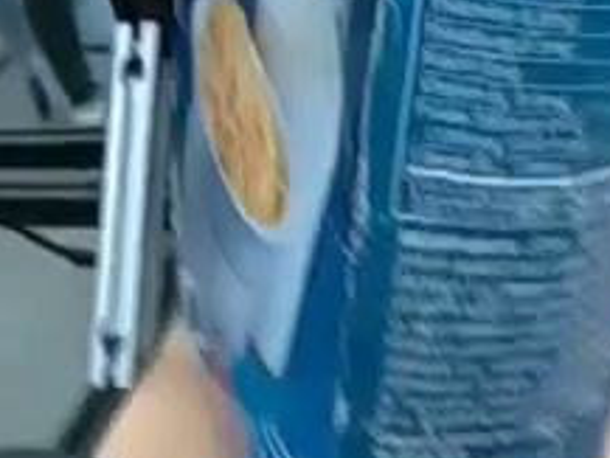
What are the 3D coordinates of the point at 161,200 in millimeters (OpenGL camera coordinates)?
(-61, 11, -394)

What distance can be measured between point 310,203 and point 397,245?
0.086 feet

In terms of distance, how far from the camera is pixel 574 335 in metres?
0.16

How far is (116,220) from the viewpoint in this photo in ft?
1.26

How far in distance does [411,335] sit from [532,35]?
52mm

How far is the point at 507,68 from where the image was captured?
0.14 m

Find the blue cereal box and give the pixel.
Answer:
(417, 248)

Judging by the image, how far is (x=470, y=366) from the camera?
0.16m

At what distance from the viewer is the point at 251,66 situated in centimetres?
19.9

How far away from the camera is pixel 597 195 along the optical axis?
5.72 inches

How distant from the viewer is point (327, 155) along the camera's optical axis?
15.9 centimetres

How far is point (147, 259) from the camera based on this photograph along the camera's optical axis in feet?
1.26

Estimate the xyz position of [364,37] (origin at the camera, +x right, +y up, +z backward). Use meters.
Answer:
(0.009, 0.029, -0.142)

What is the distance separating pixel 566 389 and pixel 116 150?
263mm

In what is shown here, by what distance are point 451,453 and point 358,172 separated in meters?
0.06
